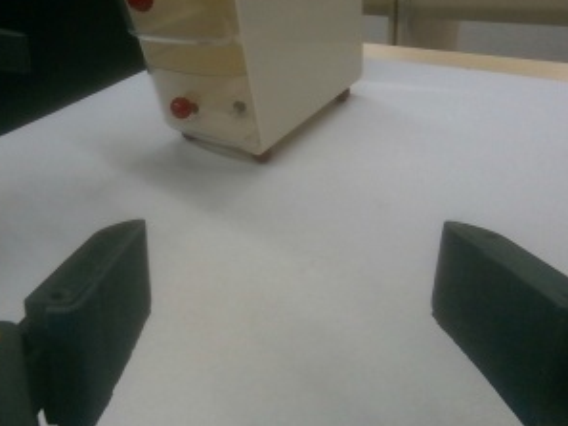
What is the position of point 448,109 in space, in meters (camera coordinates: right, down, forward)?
(0.144, -0.091, 0.378)

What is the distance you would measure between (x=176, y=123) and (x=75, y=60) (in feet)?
0.888

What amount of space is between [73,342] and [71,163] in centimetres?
37.4

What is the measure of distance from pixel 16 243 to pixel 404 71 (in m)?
0.402

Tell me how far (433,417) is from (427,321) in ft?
0.159

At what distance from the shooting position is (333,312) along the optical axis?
8.78 inches

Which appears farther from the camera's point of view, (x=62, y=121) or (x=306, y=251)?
(x=62, y=121)

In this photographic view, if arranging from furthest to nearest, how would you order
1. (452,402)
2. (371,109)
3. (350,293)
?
(371,109), (350,293), (452,402)

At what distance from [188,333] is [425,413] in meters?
0.121

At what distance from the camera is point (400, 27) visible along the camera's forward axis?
1708 mm

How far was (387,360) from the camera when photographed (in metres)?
0.199

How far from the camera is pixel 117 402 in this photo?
7.65 inches

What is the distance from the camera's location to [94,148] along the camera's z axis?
1.333 feet

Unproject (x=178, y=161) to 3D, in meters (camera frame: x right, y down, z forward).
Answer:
(-0.094, -0.046, 0.366)

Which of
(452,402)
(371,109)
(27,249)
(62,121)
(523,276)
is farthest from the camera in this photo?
(62,121)

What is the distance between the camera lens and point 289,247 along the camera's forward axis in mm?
266

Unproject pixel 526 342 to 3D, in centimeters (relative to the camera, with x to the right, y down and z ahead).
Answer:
(4.1, 2.2, 7.4)

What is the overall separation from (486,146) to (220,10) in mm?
219

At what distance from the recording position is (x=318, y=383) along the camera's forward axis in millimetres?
193

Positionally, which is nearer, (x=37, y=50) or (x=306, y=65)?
(x=306, y=65)

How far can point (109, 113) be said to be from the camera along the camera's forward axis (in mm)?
468

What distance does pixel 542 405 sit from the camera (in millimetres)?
72

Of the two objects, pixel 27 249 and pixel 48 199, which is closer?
pixel 27 249
